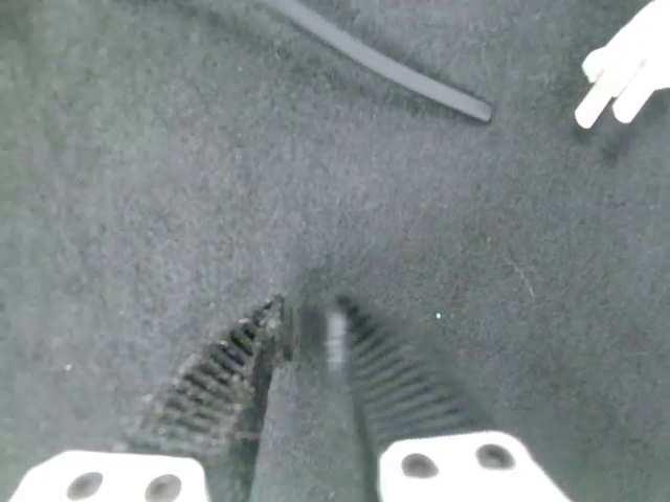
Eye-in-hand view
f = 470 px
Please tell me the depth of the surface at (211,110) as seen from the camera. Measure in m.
0.12 m

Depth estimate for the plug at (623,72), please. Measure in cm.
12 cm

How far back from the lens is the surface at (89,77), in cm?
12 cm

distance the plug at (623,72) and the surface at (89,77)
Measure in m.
0.13 m

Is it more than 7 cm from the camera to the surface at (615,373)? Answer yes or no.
yes

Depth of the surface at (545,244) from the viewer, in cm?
14 cm

